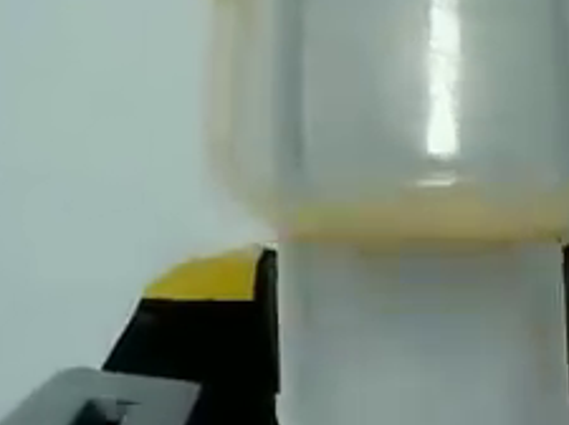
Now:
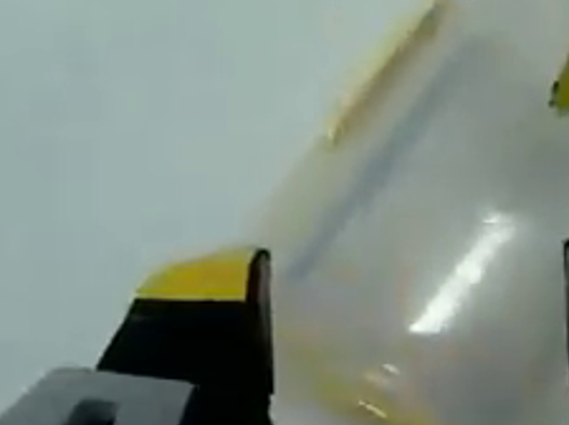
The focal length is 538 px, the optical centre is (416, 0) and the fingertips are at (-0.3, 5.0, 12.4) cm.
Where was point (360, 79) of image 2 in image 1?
out of view
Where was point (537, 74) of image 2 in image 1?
out of view
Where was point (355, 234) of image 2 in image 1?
[314, 72]
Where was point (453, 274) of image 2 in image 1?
[432, 52]
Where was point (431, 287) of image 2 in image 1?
[420, 85]
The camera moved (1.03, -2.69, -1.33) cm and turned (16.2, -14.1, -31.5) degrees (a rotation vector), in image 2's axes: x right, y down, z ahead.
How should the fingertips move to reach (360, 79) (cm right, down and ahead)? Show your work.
Same point in image 1: out of view, so can't triangulate
Depth ≈ 24.8 cm
Right of the camera = (x − centre x) × depth ÷ focal length = (360 − 416) × 24.8 ÷ 538 = -2.6 cm
Down from the camera = (y − centre y) × depth ÷ focal length = (79 − 0) × 24.8 ÷ 538 = 3.6 cm
From the fingertips = (right, down, depth) − fingertips = (-2.6, 3.6, 24.8) − (-0.3, 5.0, 12.4) = (-2.3, -1.4, 12.4) cm
Between the fingers? no
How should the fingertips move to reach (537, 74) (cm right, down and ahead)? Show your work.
Same point in image 1: out of view, so can't triangulate
Depth ≈ 25.1 cm
Right of the camera ≈ 5.8 cm
Down from the camera ≈ 3.6 cm
From the fingertips = (right, down, depth) − fingertips = (5.8, 3.6, 25.1) − (-0.3, 5.0, 12.4) = (6.1, -1.4, 12.7) cm
Between the fingers? no
